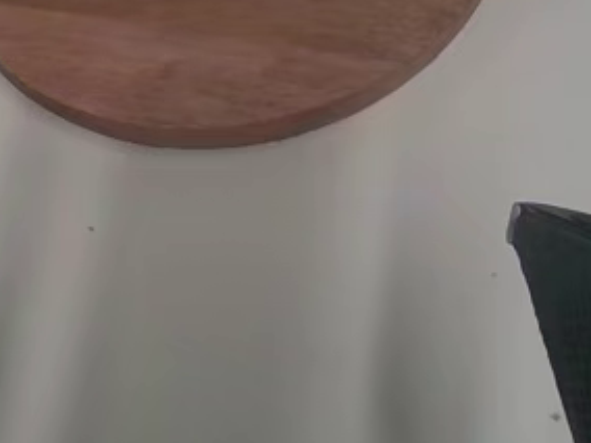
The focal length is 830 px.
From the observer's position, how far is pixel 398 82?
183 millimetres

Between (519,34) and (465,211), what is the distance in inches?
1.74

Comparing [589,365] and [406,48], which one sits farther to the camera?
[406,48]

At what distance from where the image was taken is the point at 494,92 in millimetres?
188

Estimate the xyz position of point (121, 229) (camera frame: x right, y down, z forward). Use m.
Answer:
(-0.038, 0.002, 0.180)

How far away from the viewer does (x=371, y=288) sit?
17.6cm

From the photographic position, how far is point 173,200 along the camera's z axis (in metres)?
0.182

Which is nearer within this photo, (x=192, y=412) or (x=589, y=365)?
(x=589, y=365)

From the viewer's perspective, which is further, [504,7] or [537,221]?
[504,7]

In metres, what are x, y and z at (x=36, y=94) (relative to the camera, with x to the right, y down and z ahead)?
(-0.059, -0.029, 0.180)

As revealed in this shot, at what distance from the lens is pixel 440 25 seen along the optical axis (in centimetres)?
18.1

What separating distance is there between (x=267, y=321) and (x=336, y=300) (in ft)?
0.048

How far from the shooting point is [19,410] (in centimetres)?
17.0

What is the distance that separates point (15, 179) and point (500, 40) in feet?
0.375

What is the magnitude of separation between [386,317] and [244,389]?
32 millimetres

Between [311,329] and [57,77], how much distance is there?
0.077m

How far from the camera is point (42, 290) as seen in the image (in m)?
0.177

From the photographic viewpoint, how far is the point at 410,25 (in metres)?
0.180

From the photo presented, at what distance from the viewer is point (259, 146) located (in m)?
0.185

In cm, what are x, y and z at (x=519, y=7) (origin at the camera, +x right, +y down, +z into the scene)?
(5.0, -4.9, 19.4)
